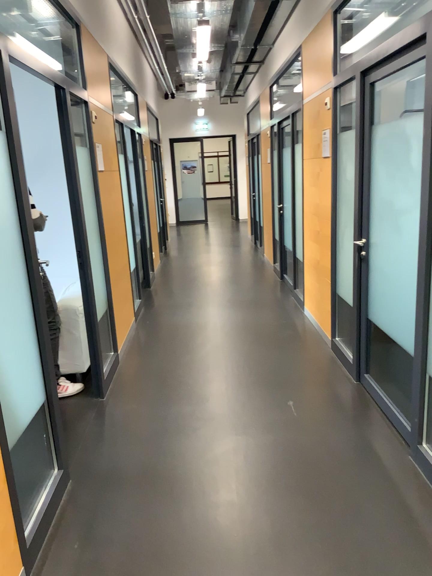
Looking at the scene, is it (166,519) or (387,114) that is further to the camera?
(387,114)

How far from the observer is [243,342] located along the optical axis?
432 cm

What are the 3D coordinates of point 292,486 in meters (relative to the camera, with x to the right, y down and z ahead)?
(0.38, 1.00, 2.35)

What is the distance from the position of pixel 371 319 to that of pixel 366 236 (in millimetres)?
623

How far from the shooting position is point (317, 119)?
413 cm

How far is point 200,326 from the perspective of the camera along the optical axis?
4.80 metres

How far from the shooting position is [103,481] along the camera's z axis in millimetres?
2463

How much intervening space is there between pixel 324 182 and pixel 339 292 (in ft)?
3.04

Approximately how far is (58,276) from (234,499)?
259 cm

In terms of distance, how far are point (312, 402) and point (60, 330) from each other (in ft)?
6.00

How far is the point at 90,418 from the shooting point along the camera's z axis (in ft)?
10.2

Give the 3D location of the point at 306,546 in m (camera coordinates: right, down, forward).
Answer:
(0.38, 1.10, 1.98)

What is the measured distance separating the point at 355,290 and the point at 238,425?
121 centimetres

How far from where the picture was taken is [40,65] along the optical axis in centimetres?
220

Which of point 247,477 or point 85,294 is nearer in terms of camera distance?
point 247,477

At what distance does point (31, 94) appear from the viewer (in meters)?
3.92

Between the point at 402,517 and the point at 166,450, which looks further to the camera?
the point at 166,450

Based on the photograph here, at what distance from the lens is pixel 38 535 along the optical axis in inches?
80.0

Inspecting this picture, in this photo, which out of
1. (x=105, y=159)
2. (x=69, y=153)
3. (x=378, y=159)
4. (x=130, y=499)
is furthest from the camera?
(x=69, y=153)

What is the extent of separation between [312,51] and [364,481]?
3595mm

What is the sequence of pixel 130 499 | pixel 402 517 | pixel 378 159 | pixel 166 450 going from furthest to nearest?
pixel 378 159
pixel 166 450
pixel 130 499
pixel 402 517

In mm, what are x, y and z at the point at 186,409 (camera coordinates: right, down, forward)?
(-186, 840, 3145)

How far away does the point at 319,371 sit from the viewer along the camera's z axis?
3652mm
